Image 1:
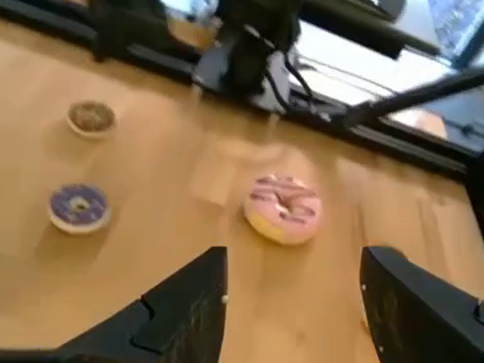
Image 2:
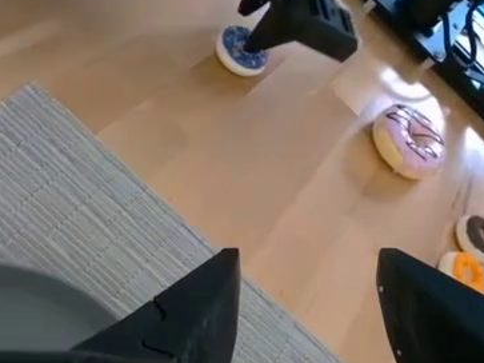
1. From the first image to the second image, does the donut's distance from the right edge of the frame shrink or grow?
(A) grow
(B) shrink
B
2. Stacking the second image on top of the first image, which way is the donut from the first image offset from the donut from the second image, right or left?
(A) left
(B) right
A
